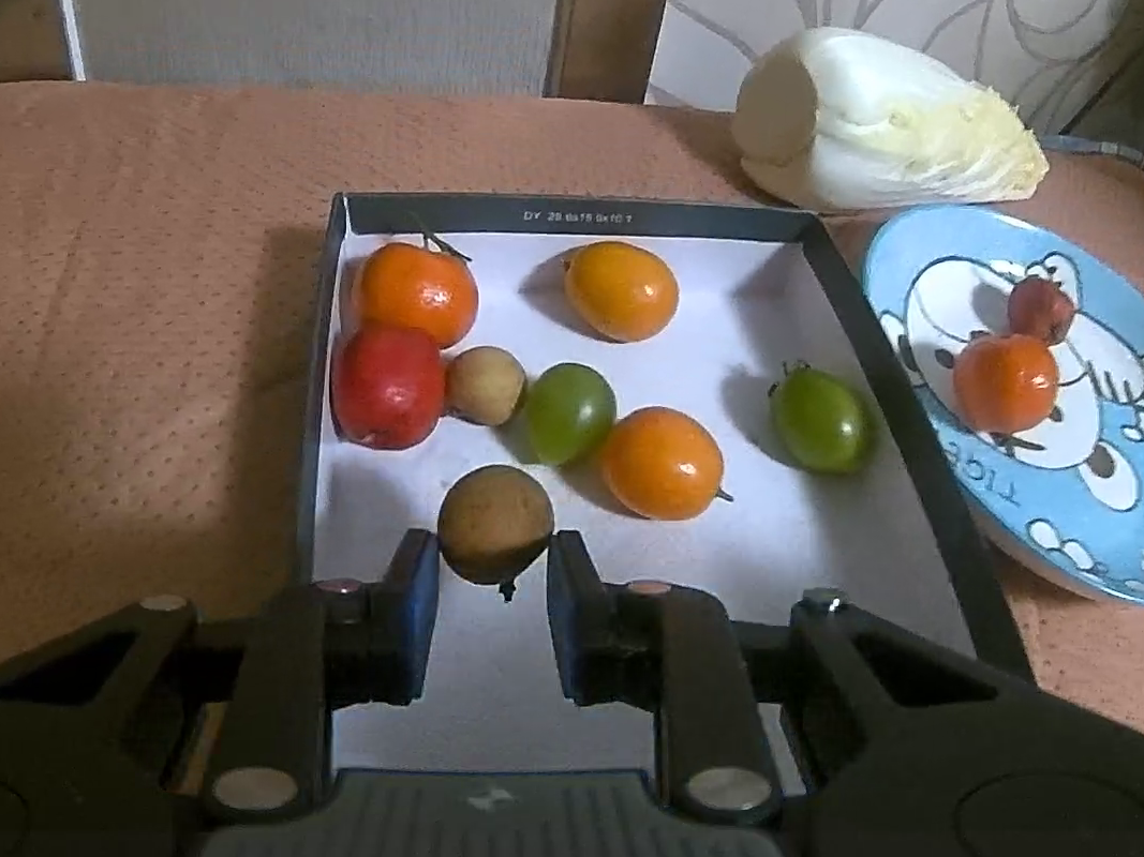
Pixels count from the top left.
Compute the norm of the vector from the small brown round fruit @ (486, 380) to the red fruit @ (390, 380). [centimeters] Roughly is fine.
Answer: 3 centimeters.
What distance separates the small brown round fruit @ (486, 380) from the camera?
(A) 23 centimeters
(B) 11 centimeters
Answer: A
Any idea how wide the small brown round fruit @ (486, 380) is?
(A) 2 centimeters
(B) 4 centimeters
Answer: A
